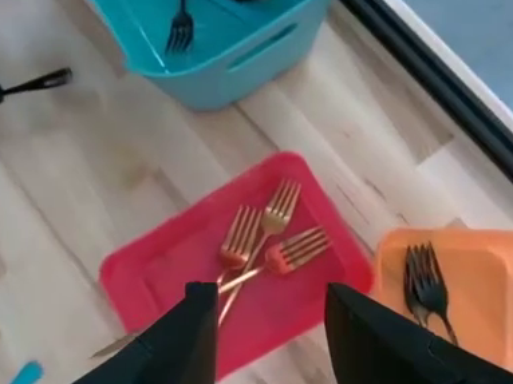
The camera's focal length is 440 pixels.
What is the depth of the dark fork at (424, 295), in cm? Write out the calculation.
True size ≈ 3.5 cm
Edge pixels: (404, 299), (447, 291)
Size in the image = √((447 − 404)² + (299 − 291)²) = 44 px
Depth = focal length × true size ÷ size in the image = 440 × 3.5 ÷ 44 = 35.0 cm
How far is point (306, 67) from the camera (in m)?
0.403
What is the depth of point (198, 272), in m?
0.395
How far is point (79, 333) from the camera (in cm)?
40.5
